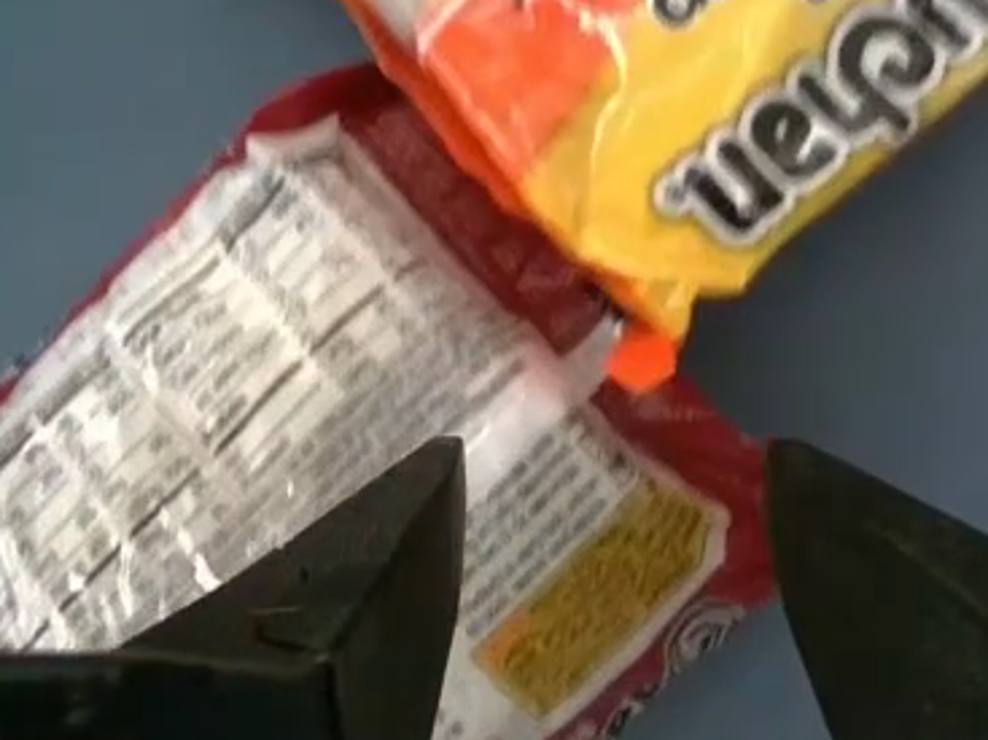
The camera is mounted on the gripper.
Tell me the gap between the fingertips and the dark red packet @ [208, 423]. A rough figure will do. -> 0.06 meters
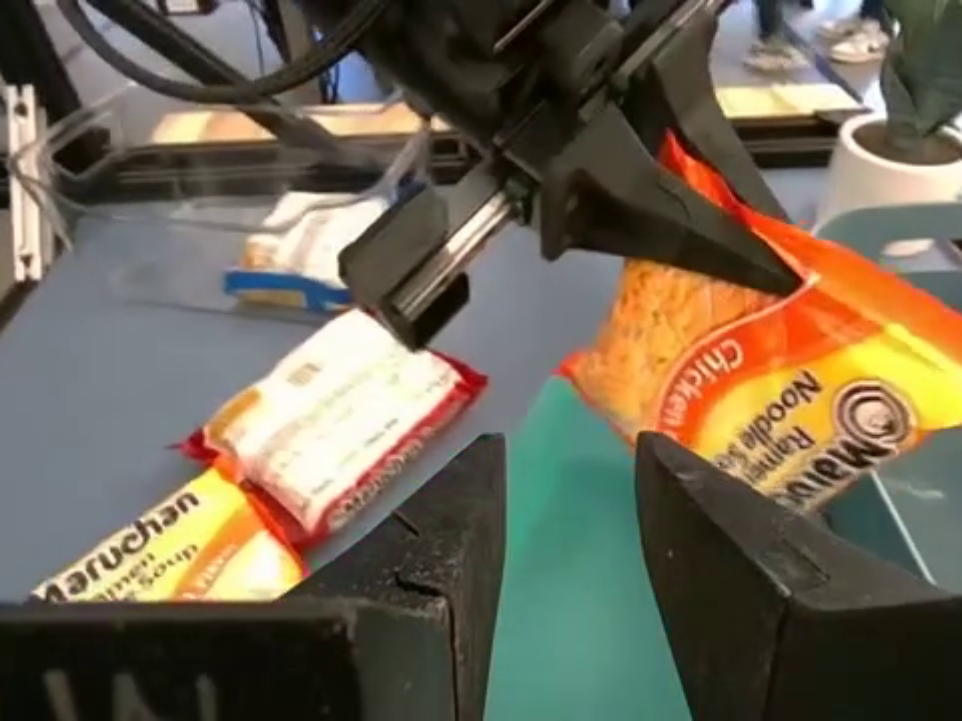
Tell me the gap between the fingertips and the held packet @ [798, 381]. A rough figure will do. -> 0.11 meters
